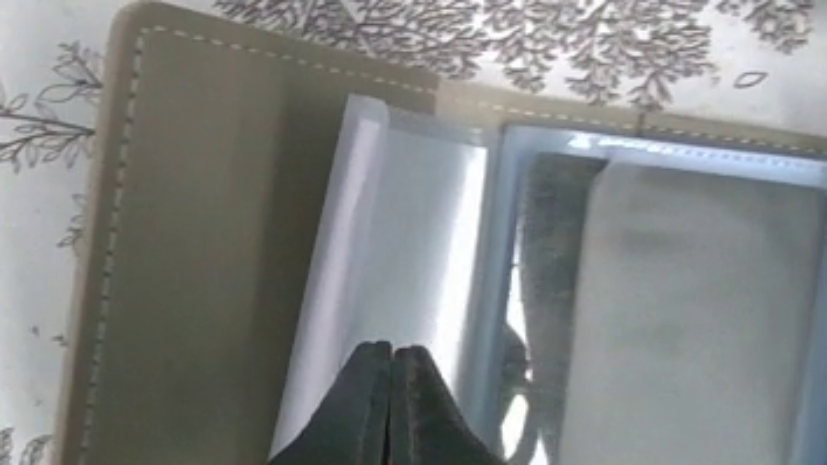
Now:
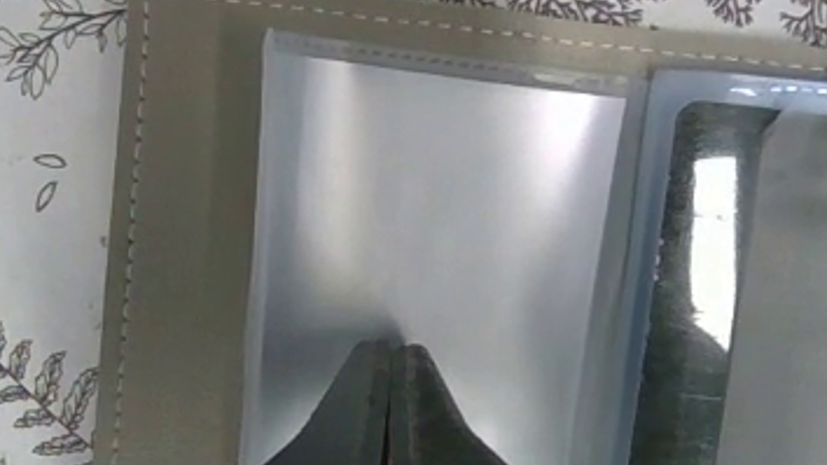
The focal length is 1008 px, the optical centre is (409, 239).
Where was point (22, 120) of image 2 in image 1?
out of view
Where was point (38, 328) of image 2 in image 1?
out of view
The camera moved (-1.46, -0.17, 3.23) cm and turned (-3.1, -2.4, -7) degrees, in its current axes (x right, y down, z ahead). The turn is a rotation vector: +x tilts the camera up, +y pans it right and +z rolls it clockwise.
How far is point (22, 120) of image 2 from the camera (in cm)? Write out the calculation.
In image 1: out of view, so can't triangulate
Estimated depth ≈ 15.5 cm
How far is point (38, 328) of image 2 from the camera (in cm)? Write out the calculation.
In image 1: out of view, so can't triangulate
Estimated depth ≈ 15.7 cm
